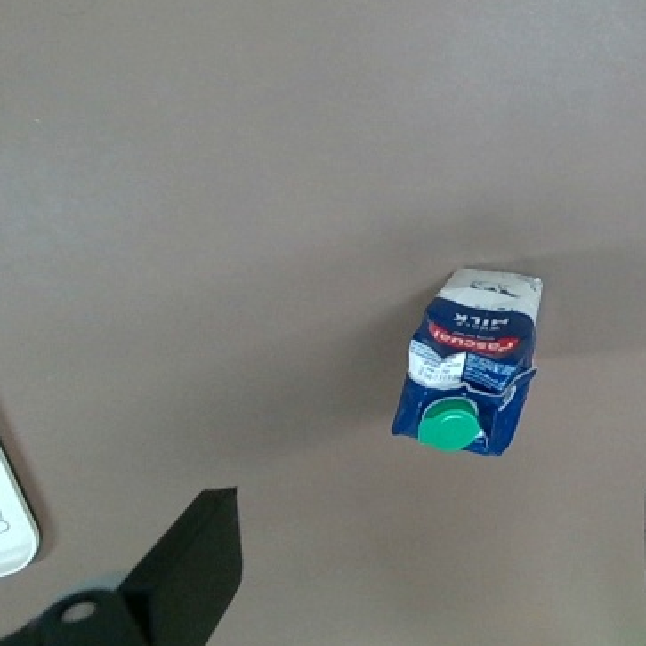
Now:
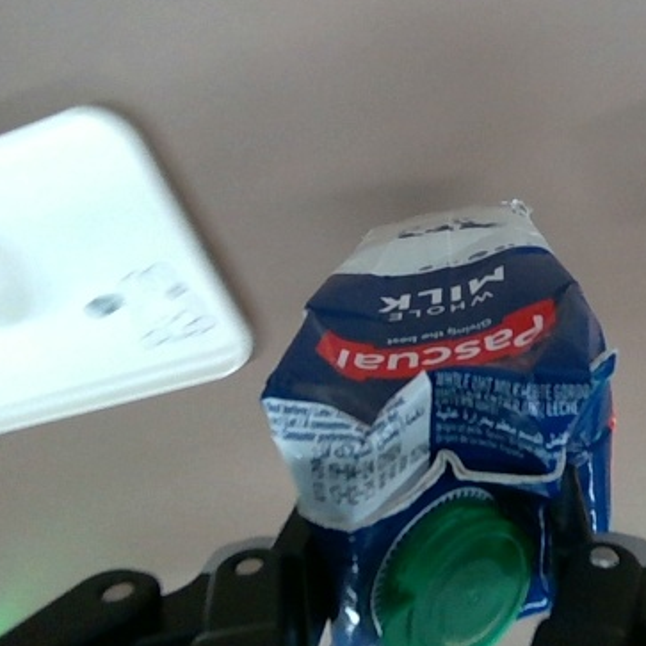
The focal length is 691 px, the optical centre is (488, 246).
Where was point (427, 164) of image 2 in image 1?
[187, 395]
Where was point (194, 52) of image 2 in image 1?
[17, 311]
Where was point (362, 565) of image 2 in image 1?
moved
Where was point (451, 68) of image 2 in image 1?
[202, 327]
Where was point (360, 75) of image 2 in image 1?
[138, 330]
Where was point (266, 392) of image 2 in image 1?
moved
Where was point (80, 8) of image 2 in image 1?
out of view
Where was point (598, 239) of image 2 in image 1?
[317, 453]
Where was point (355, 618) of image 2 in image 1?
moved
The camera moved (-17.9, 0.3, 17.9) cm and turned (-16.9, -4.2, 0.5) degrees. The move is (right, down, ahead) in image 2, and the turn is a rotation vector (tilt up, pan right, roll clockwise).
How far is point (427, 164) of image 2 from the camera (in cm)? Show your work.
Same point in image 1: (187, 395)
Lens distortion: small
Without the rotation = (187, 395) rotated by (16.9, 4.2, -0.5) degrees = (251, 190)
Shift in x = 251 - 427 = -176 px
Pixels from centre = 251 - 488 = -237 px
Depth = (focal length * move right - pixels from centre * move ahead) / shift = (691 * (-17.9) - (-237) * 17.9) / (-176) = (-12368.9 - (-4242.3)) / (-176) = -8126.6 / (-176) = 46.2 cm
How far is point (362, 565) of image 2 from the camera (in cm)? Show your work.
Same point in image 1: it moved, so can't triangulate
Depth by eye ~ 12.2 cm
